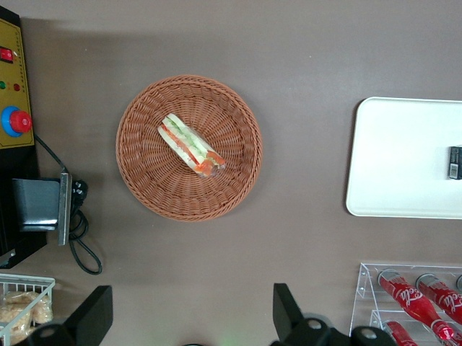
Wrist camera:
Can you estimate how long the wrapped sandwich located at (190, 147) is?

15.2 cm

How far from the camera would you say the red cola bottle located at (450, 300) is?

59.0 cm

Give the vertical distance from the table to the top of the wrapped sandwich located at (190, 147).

12.8 cm

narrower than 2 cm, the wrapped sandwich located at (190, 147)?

no

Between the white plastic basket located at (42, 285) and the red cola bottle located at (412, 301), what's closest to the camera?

the red cola bottle

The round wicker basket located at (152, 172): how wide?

28.9 cm

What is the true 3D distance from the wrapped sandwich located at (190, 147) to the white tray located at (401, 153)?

46.6 cm

